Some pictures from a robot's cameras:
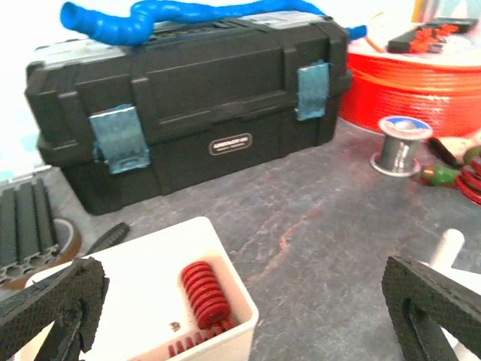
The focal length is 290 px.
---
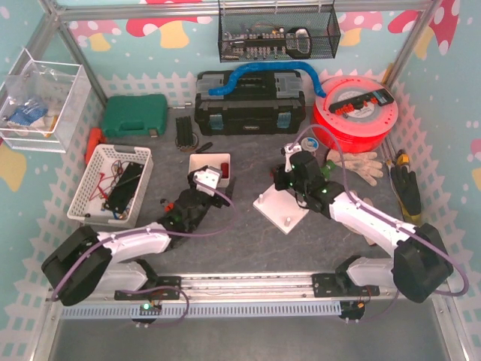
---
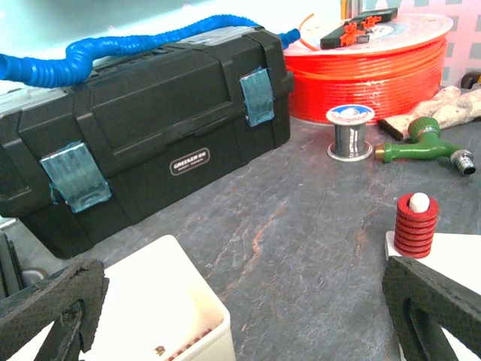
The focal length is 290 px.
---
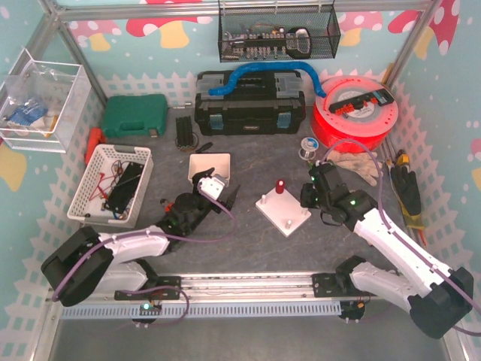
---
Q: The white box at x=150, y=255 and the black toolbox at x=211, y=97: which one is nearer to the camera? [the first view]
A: The white box
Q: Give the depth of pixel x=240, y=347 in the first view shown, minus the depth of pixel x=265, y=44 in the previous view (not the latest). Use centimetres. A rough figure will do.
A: -21 centimetres
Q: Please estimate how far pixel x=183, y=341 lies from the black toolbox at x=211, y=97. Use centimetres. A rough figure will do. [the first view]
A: 26 centimetres
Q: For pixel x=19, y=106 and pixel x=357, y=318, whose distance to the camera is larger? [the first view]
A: Pixel x=19, y=106
